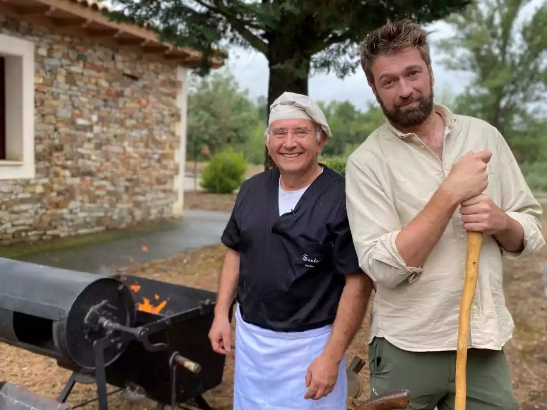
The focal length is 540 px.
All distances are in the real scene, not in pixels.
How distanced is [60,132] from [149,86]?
208 cm

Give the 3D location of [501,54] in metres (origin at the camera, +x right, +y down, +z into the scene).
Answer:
(5.22, -3.45, 12.24)

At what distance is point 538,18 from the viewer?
11.3 meters

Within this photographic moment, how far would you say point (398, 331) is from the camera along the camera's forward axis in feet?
5.56

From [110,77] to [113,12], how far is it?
13.3 ft

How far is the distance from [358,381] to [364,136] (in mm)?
9634

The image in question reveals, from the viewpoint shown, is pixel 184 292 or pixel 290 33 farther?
pixel 290 33

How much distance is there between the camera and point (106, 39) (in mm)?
8422

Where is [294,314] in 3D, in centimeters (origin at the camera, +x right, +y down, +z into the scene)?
(8, 40, 198)

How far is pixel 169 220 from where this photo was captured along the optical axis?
34.4 ft

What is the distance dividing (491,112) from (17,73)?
9.67m

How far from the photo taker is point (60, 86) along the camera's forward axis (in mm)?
7985

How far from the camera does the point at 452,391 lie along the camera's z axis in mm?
1716

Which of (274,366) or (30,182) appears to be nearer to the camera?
(274,366)

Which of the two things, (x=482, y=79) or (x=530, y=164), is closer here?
(x=482, y=79)

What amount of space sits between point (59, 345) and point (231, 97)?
25.9 meters

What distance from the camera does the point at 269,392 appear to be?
208cm

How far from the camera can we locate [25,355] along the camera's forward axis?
13.4 feet

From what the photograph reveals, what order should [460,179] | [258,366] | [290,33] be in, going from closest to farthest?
[460,179] < [258,366] < [290,33]

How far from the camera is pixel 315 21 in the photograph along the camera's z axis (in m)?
4.27

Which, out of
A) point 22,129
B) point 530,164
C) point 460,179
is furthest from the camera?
point 530,164

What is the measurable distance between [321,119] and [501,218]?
77 cm

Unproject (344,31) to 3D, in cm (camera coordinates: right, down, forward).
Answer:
(55, -134, 415)
